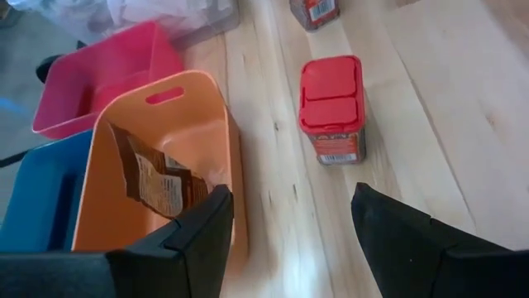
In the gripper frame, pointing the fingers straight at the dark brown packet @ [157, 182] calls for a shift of 9.9 centimetres to the left and 4.2 centimetres down.
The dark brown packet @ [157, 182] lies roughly 14.6 centimetres from the fingertips.
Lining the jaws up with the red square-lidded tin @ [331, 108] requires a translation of 3.9 centimetres to the right and 1.7 centimetres up.
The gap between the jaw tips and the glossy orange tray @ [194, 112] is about 23.1 centimetres.
